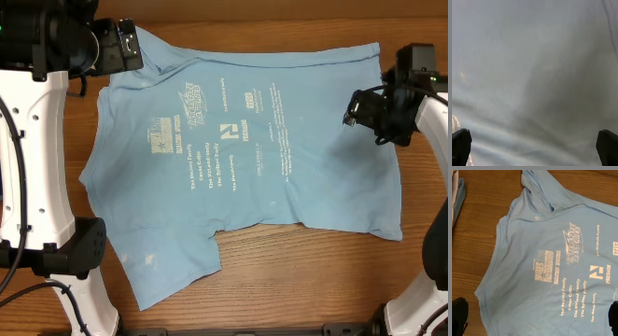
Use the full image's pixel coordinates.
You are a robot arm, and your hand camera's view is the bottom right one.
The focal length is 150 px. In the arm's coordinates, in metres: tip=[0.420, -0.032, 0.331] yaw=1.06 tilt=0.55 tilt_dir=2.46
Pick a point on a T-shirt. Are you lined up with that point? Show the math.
T-shirt: at (576, 262)
Where the gripper would land: (526, 275)
Offset right in the picture ≈ 0.149 m
Offset up in the picture ≈ 0.040 m
Picture right, in the arm's axes = (cos(yaw), sin(yaw)) = (cos(1.06), sin(1.06)) = (0.489, 0.872)
Picture up, in the arm's axes = (-sin(yaw), cos(yaw)) = (-0.872, 0.489)
Move = offset right * picture right + offset up * picture up = 0.149 * (0.489, 0.872) + 0.040 * (-0.872, 0.489) = (0.038, 0.149) m
Goal = tip + move = (0.420, -0.032) + (0.038, 0.149) = (0.458, 0.117) m
Distance to move = sqrt(0.038^2 + 0.149^2) = 0.154 m
Lined up (within 0.02 m)? 0.154 >= 0.02, so no
